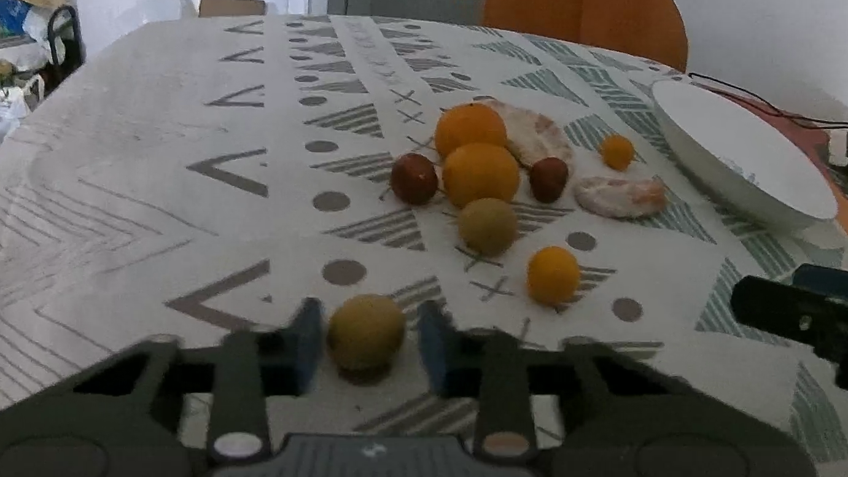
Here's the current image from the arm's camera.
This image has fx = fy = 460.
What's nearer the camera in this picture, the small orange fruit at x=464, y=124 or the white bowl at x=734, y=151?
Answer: small orange fruit
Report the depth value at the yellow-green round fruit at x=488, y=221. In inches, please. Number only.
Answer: 8.0
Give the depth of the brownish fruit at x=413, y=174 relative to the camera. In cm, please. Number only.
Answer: 22.4
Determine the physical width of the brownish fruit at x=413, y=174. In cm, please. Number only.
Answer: 2.3
